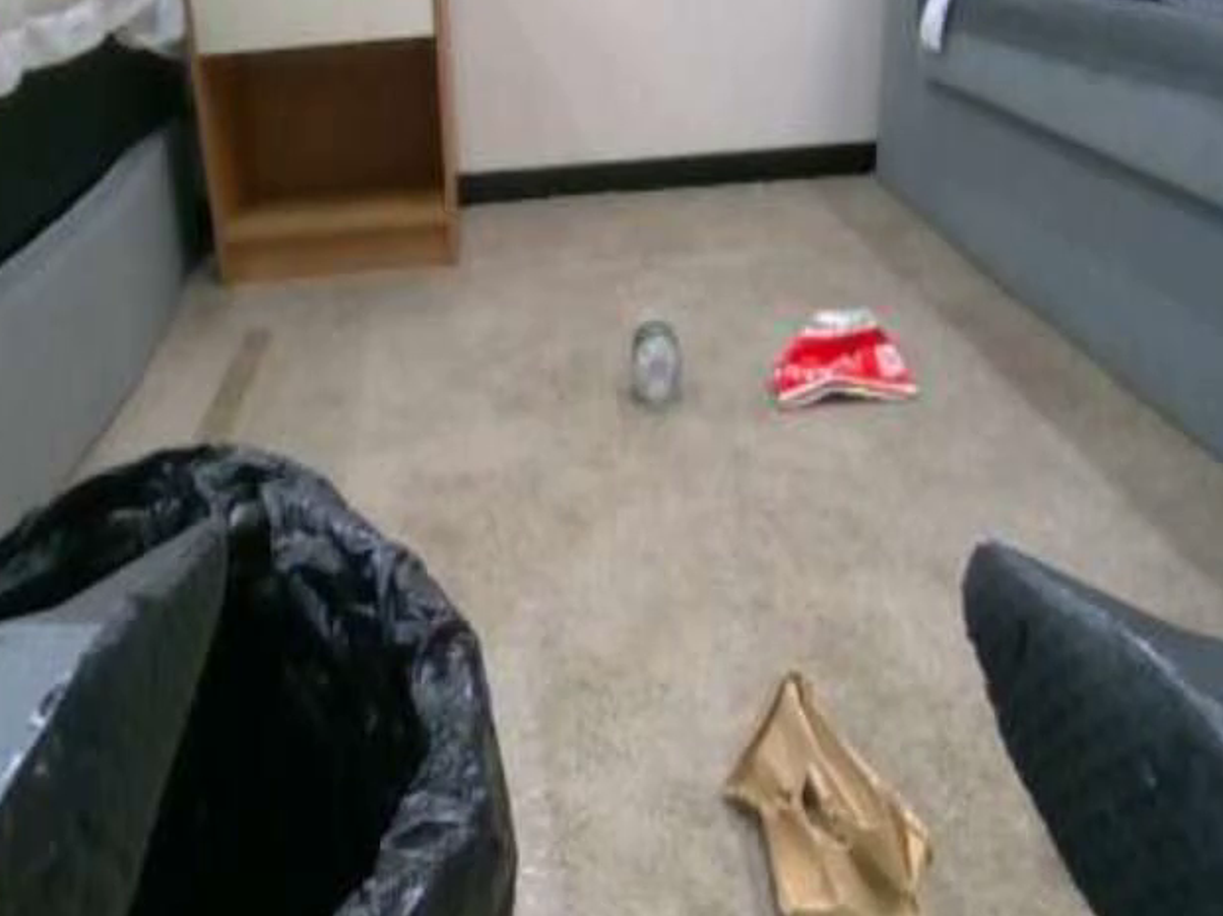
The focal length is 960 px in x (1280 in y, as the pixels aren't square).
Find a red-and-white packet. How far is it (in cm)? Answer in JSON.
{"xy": [839, 353], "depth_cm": 116.5}
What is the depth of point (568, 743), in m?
0.737
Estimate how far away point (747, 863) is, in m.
0.645
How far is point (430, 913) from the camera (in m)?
0.235
